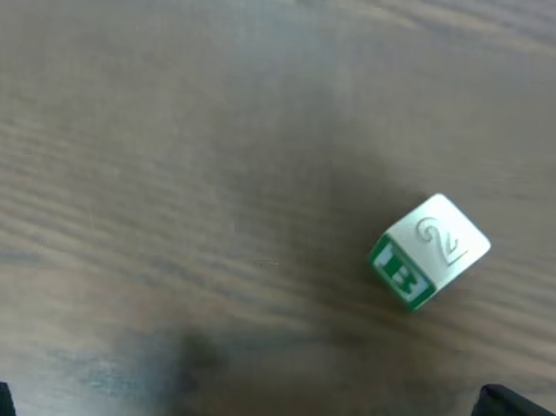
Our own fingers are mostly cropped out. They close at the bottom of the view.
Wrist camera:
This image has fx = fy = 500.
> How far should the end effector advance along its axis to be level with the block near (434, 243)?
10 centimetres
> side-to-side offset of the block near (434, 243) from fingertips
8 centimetres to the right
